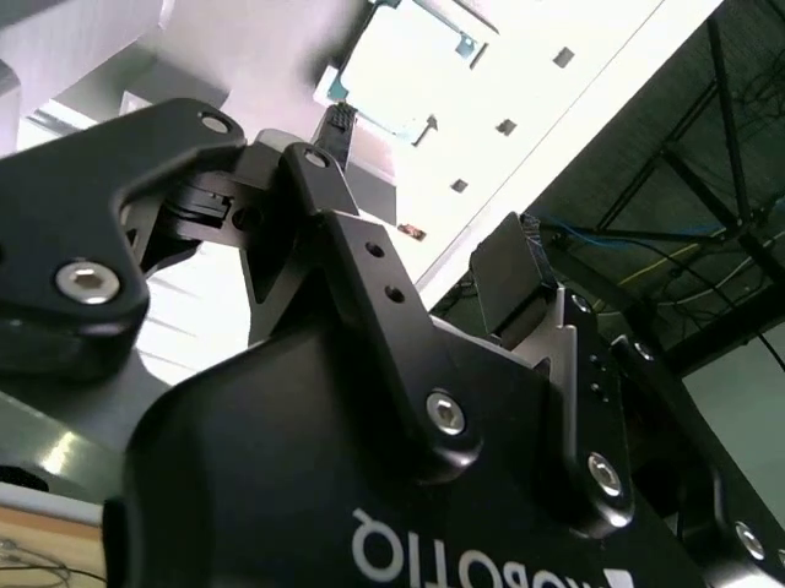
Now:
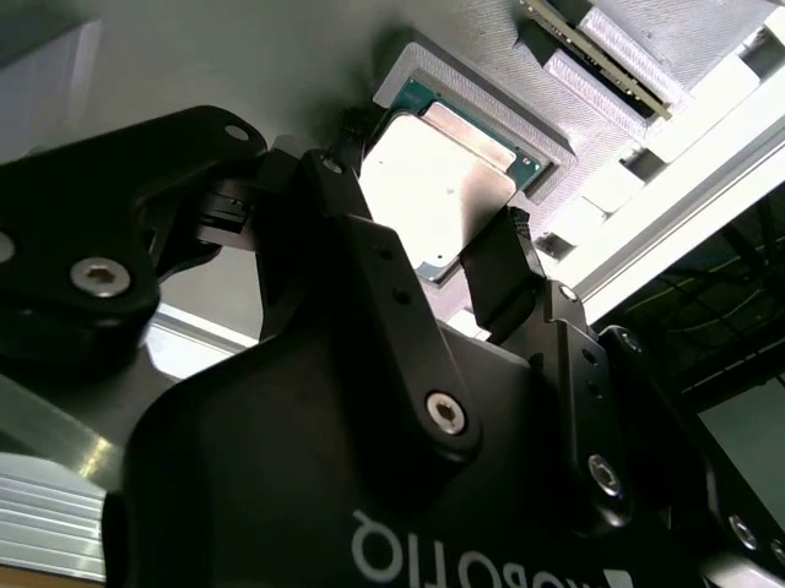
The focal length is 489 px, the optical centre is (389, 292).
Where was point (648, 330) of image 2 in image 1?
[641, 303]
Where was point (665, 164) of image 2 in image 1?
[573, 52]
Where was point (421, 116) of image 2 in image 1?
[396, 8]
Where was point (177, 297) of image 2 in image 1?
hidden
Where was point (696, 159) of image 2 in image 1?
[593, 47]
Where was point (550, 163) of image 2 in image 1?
[485, 43]
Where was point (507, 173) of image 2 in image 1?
[456, 51]
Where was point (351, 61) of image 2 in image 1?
out of view
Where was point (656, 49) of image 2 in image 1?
out of view
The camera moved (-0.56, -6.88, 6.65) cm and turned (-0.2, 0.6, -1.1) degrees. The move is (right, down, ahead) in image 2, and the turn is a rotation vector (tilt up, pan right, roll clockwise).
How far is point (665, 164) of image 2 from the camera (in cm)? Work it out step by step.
Match in image 1: (573, 52)
Lens distortion: small
Corrected for the turn = (573, 52) rotated by (0.2, -0.6, 1.1) degrees = (572, 54)
Parallax in y = 54 - 164 = -110 px
Pixels from centre = 54 - 292 = -238 px
Depth = (focal length * move down - pixels from centre * move ahead) / parallax = (489 * (-6.88) - (-238) * 6.65) / (-110) = (-3364.32 - (-1582.7)) / (-110) = -1781.62 / (-110) = 16.2 cm
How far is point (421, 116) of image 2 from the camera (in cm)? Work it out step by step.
Match in image 1: (396, 8)
Lens distortion: small
Corrected for the turn = (396, 8) rotated by (0.2, -0.6, 1.1) degrees = (396, 6)
Parallax in y = 6 - 116 = -110 px
Pixels from centre = 6 - 292 = -286 px
Depth = (focal length * move down - pixels from centre * move ahead) / parallax = (489 * (-6.88) - (-286) * 6.65) / (-110) = (-3364.32 - (-1901.9)) / (-110) = -1462.42 / (-110) = 13.3 cm
